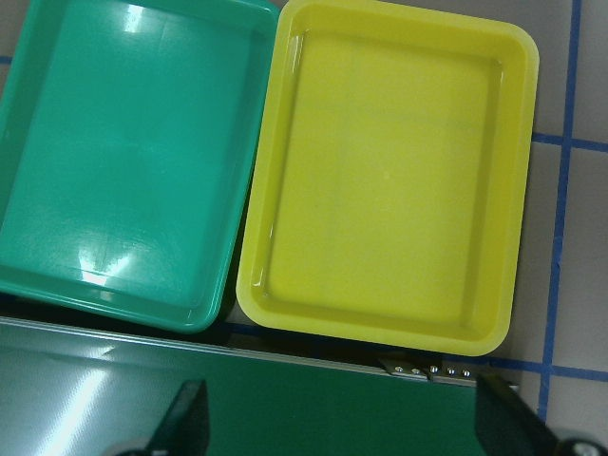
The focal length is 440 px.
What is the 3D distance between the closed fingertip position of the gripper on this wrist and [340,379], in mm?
225

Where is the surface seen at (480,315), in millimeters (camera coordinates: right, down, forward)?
(173, 87, 438)

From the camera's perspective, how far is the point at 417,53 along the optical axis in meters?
0.466

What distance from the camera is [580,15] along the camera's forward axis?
1.570 ft

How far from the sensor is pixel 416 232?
1.485ft

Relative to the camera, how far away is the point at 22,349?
368mm

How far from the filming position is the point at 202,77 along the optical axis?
457 millimetres

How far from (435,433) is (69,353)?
0.314 m

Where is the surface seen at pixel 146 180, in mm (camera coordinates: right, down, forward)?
(-161, -48, 447)

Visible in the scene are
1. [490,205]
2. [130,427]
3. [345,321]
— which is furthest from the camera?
[490,205]

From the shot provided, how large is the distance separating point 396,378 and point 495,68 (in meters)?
0.335

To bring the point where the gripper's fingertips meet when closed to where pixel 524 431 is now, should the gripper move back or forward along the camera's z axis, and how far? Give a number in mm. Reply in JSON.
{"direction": "back", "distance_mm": 48}

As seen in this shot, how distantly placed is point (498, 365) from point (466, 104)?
27.1cm

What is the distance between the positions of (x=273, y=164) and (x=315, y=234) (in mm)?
82

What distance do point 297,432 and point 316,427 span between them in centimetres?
1.6

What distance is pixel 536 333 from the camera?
45.2 cm

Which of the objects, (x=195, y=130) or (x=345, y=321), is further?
(x=195, y=130)

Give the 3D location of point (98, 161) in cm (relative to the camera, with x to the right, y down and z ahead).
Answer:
(-21.0, -6.8, 44.7)

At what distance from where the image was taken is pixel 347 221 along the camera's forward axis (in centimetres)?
45.1

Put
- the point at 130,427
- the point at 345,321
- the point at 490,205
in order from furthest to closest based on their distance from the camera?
the point at 490,205
the point at 345,321
the point at 130,427

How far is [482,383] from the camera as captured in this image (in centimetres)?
14.0

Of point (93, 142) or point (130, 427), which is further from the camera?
point (93, 142)

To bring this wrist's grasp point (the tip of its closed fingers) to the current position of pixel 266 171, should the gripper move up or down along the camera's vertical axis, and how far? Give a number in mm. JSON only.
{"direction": "up", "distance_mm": 112}

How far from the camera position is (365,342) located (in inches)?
17.51

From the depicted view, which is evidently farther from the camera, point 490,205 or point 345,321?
point 490,205

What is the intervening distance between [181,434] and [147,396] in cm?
28.5

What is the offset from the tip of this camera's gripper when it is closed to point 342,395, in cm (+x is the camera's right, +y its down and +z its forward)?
(1.9, 8.4, 21.2)
